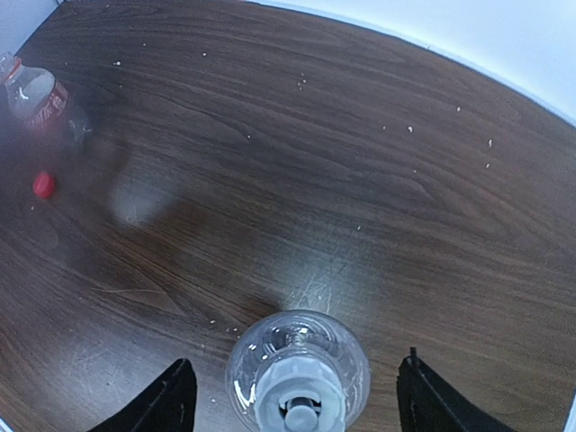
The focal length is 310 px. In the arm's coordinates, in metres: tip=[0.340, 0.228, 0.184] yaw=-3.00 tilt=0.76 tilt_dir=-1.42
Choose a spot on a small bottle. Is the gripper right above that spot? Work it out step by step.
Small bottle: at (299, 368)
Going straight down, the gripper lands at: (297, 377)
Offset right in the picture ≈ 0.001 m
Offset up in the picture ≈ 0.003 m
Picture right, in the arm's axes = (cos(yaw), sin(yaw)) = (cos(-3.00), sin(-3.00)) = (-0.990, -0.141)
Picture up, in the arm's axes = (-sin(yaw), cos(yaw)) = (0.141, -0.990)
Move = offset right · picture right + offset up · picture up = 0.001 · (-0.990, -0.141) + 0.003 · (0.141, -0.990) = (-0.001, -0.003) m
Goal = tip + move = (0.340, 0.228) + (-0.001, -0.003) = (0.339, 0.225) m
Length of the move = √((-0.001)² + (-0.003)²) = 0.003 m
Lined up (within 0.02 m)? 0.003 < 0.02, so yes
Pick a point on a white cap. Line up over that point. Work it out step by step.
White cap: at (301, 398)
Going straight down, the gripper lands at: (297, 377)
Offset right in the picture ≈ 0.001 m
Offset up in the picture ≈ -0.005 m
Picture right, in the arm's axes = (cos(yaw), sin(yaw)) = (cos(-3.00), sin(-3.00)) = (-0.990, -0.141)
Picture up, in the arm's axes = (-sin(yaw), cos(yaw)) = (0.141, -0.990)
Move = offset right · picture right + offset up · picture up = 0.001 · (-0.990, -0.141) + (-0.005) · (0.141, -0.990) = (-0.002, 0.005) m
Goal = tip + move = (0.340, 0.228) + (-0.002, 0.005) = (0.338, 0.233) m
Length of the move = √((-0.002)² + 0.005²) = 0.005 m
Lined up before moving (within 0.02 m)? 0.005 < 0.02, so yes
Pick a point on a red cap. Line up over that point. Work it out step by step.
Red cap: at (45, 184)
Going straight down, the gripper lands at: (297, 377)
Offset right in the picture ≈ -0.308 m
Offset up in the picture ≈ 0.157 m
Picture right, in the arm's axes = (cos(yaw), sin(yaw)) = (cos(-3.00), sin(-3.00)) = (-0.990, -0.141)
Picture up, in the arm's axes = (-sin(yaw), cos(yaw)) = (0.141, -0.990)
Move = offset right · picture right + offset up · picture up = -0.308 · (-0.990, -0.141) + 0.157 · (0.141, -0.990) = (0.327, -0.112) m
Goal = tip + move = (0.340, 0.228) + (0.327, -0.112) = (0.667, 0.116) m
Length of the move = √(0.327² + (-0.112)²) = 0.346 m
Lined up before moving (within 0.02 m)? 0.346 ≥ 0.02, so no
